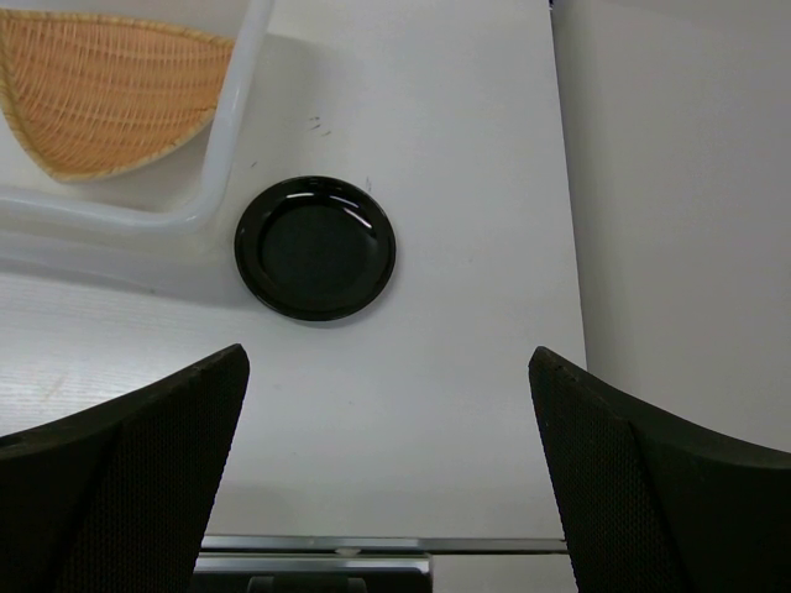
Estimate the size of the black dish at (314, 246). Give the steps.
Physical span ~ 14.6 cm
Edge pixels: (235, 248), (394, 248)
Apparent span = 394 - 235 = 159 px
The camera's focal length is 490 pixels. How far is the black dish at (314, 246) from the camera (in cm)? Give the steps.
Distance from the camera = focal length * physical span / apparent span = 490 * 14.6 / 159 = 45.0 cm
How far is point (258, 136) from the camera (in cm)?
49.9
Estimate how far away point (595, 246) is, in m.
0.520
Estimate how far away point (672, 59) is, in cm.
60.1
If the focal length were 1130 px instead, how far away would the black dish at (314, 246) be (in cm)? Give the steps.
Distance from the camera = focal length * physical span / apparent span = 1130 * 14.6 / 159 = 103.8 cm
